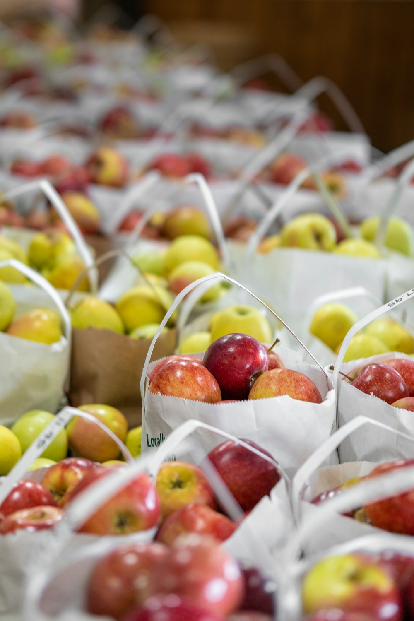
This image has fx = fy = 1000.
Question: Planning a pinch grasp on the dark red apple at x=244, y=472: how wide is it?
Answer: Roughly 6.8 cm

Question: If you measured the green apple at x=241, y=323 with a tape, what would you get along its longest side?
Answer: Roughly 8.0 cm

Question: Looking at the picture, what's the actual width of the bag filled with apples at x=247, y=389?
Answer: Roughly 21.2 cm

Question: How wide do my fingers need to spread to hold the apple at x=121, y=505?
Answer: Roughly 8.3 cm

Question: Camera-to-dark red apple at x=244, y=472 range?
Answer: Roughly 98.9 cm

Question: need distance the brown paper bag at x=113, y=369 to the apple at x=121, y=505
Answer: Roughly 44.8 cm

